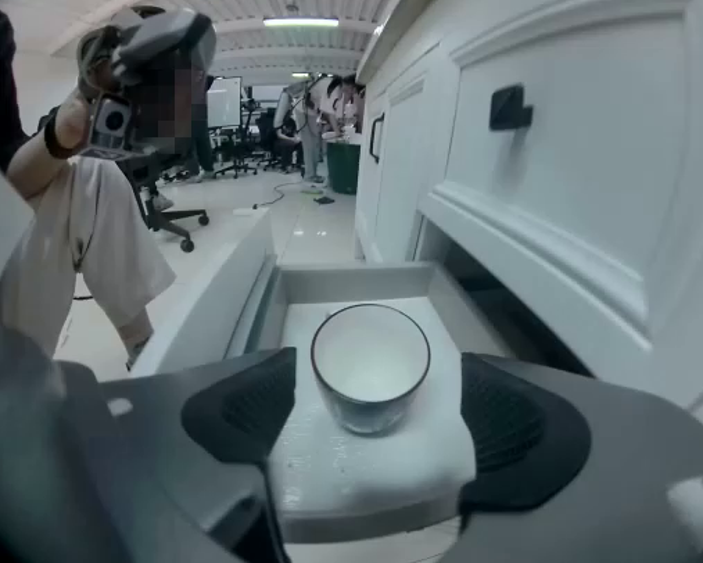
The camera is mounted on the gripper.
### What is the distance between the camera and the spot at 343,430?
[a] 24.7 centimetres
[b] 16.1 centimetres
[b]

